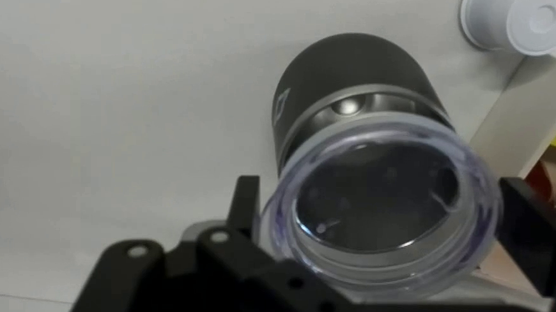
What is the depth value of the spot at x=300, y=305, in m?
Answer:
0.086 m
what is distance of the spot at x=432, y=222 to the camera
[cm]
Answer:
17.3 cm
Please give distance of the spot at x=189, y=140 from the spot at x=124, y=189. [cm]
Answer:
6.3 cm
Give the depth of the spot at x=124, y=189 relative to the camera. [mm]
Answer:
337 mm
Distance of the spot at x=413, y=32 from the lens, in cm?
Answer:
28.0 cm
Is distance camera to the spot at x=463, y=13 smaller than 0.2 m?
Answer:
no
